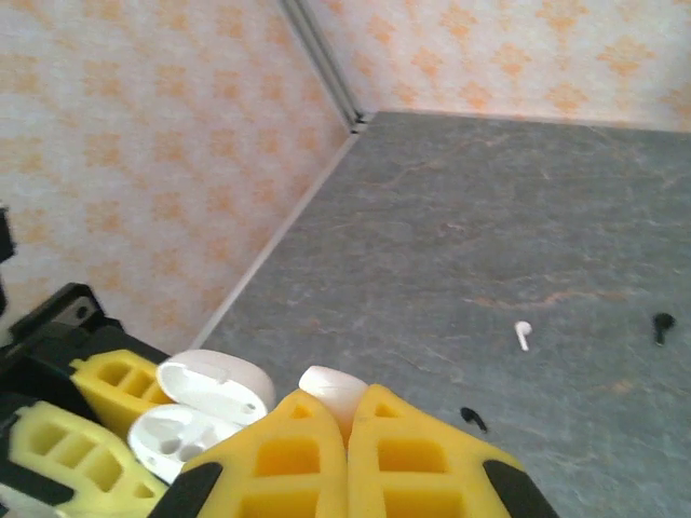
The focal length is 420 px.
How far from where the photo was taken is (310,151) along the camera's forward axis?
2.831ft

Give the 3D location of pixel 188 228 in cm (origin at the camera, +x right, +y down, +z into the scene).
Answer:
(-27.5, -4.6, 71.7)

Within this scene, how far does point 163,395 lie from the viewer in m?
0.164

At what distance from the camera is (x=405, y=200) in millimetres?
671

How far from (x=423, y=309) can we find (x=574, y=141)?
322mm

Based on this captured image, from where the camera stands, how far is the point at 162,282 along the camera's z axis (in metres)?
0.708

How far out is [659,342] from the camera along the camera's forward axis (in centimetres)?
40.8

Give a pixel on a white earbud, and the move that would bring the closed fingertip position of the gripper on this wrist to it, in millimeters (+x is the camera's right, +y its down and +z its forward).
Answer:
[327,385], offset (-5, -8, -5)

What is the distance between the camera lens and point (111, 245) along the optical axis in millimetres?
634

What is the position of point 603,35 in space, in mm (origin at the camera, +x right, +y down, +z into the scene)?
(305, -265, 503)

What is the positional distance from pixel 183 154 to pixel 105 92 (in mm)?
137

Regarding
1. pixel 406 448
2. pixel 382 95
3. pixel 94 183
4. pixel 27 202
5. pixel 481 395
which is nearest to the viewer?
pixel 406 448

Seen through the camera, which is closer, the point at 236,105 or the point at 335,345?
the point at 335,345

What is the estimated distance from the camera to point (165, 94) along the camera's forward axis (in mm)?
632

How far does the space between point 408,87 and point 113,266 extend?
58.0 cm

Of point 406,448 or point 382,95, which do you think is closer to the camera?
point 406,448

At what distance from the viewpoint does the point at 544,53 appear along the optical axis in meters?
0.562

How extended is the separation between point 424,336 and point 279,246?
0.333 meters
